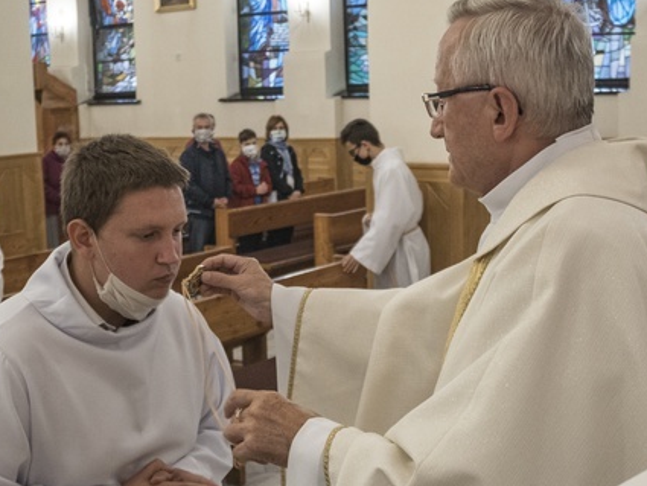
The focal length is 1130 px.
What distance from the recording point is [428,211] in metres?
8.94

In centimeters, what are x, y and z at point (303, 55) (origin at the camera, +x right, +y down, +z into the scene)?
(-27, -259, 1561)

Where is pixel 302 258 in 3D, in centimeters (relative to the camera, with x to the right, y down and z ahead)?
(-19, 13, 987)

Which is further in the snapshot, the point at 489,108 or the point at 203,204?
the point at 203,204

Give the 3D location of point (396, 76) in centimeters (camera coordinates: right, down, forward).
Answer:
(58, -132, 902)

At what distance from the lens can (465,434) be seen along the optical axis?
1814 millimetres

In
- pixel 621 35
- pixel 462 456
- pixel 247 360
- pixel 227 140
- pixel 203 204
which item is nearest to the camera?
pixel 462 456

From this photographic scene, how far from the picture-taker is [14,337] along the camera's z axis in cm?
235

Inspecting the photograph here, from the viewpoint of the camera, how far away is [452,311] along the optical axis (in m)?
2.34

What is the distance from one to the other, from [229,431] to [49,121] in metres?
16.2

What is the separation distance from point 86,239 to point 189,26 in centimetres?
1476

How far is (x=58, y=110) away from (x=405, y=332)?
16.1m

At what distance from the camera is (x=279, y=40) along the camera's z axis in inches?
651

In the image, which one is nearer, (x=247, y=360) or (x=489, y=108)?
(x=489, y=108)

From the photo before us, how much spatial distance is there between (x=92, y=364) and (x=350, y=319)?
611 mm

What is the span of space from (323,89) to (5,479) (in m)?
13.4

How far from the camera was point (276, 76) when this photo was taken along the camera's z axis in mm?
16585

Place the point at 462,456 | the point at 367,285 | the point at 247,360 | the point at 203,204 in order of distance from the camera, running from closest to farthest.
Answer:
the point at 462,456 → the point at 247,360 → the point at 367,285 → the point at 203,204

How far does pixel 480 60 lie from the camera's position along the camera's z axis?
2.21 m

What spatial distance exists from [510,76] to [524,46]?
63mm

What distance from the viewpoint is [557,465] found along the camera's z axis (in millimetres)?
1834

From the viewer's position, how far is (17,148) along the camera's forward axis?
440 inches

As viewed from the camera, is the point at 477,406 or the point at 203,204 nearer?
the point at 477,406
